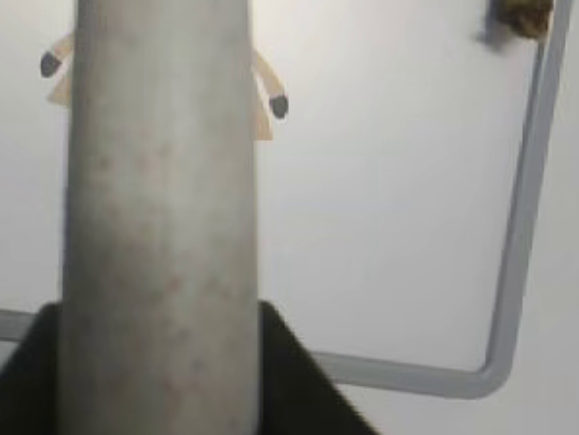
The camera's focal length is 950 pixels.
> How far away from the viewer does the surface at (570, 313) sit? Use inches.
11.5
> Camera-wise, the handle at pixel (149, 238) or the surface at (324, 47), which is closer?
handle at pixel (149, 238)
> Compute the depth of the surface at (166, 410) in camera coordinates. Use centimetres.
8.6
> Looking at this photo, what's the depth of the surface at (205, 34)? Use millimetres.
87
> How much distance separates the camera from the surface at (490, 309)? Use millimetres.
280
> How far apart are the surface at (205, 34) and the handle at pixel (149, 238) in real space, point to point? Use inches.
0.8
